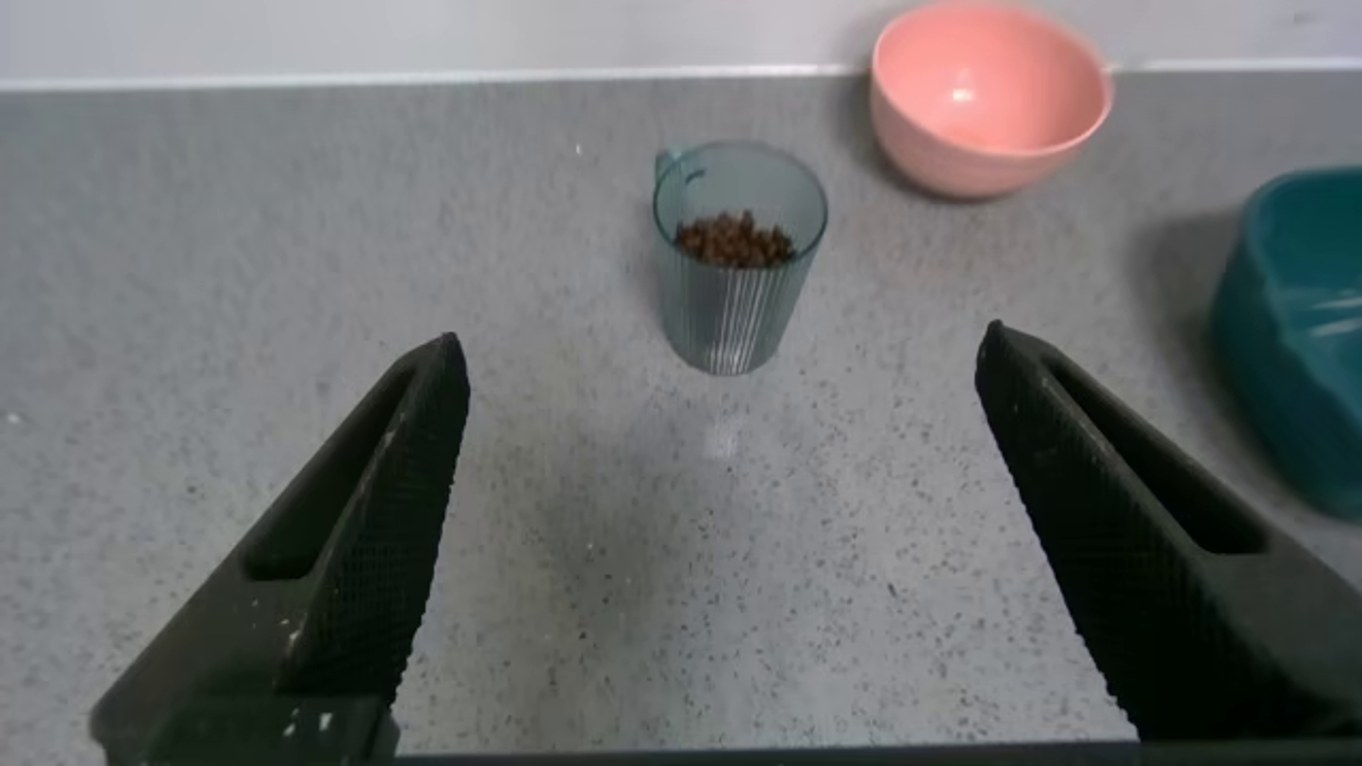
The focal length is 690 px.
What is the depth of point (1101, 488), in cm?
8.9
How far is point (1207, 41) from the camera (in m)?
0.52
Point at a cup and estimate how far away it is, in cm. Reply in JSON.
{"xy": [726, 305], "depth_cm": 33.8}
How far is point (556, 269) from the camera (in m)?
0.45
